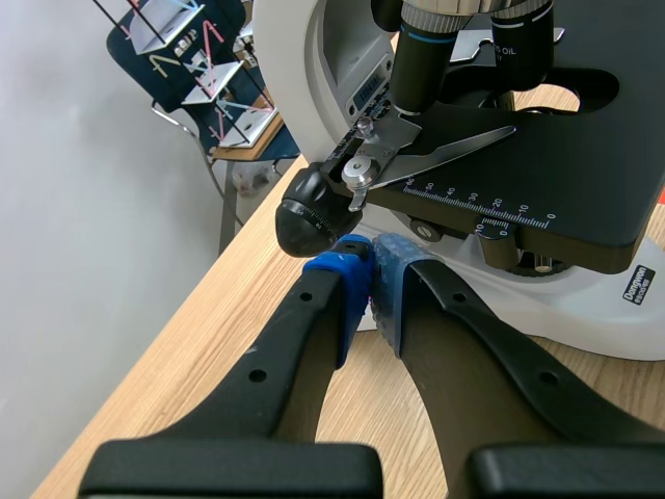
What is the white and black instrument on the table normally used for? It's a microscope, used for looking at magnified views of very small things.
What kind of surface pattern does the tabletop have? It has a light wood-grain pattern with fine streaks.
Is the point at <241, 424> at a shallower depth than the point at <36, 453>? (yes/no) yes
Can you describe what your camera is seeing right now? My gripper, with blue-covered fingertips, is pointing at a black knob beside the stage of a white microscope on a wooden table. Past the table's edge there is a grey floor and a dark chair with some white pieces and coloured sticks on it.
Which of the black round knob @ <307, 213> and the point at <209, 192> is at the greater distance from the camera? the point at <209, 192>
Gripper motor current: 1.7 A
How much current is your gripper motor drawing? 1.7 A
